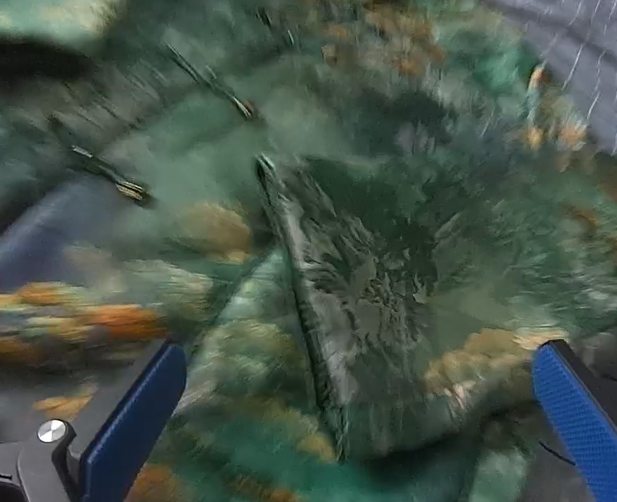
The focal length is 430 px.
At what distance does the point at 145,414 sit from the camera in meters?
0.09

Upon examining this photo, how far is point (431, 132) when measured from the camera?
27.0cm

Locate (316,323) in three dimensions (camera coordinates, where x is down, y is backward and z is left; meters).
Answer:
(0.028, -0.160, -0.003)

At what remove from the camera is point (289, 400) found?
0.532ft

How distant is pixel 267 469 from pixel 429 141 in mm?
218

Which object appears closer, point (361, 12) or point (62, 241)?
point (62, 241)

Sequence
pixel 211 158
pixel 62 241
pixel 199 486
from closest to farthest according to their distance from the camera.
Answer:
pixel 199 486, pixel 62 241, pixel 211 158

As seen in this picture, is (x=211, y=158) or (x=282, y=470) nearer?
(x=282, y=470)

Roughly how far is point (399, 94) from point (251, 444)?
245 millimetres

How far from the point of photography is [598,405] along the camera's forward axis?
76 mm

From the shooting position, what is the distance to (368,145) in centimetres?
25.0

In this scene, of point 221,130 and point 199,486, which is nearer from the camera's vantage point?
point 199,486

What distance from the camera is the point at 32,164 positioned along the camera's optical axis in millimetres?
180

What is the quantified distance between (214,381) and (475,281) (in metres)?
0.14

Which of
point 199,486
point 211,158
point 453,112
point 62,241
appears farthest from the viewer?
point 453,112

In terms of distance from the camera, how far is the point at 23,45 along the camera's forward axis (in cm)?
21.0

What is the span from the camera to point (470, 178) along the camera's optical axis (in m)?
0.25

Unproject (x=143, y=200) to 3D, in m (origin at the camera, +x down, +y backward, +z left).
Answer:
(-0.022, -0.190, 0.079)

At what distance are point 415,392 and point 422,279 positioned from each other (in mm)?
59

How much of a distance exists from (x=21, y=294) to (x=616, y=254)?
34.1 cm

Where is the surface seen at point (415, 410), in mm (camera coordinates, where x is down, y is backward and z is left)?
(63, -154, -40)

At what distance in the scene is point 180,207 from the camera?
19.3 centimetres

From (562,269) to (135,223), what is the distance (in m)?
0.23
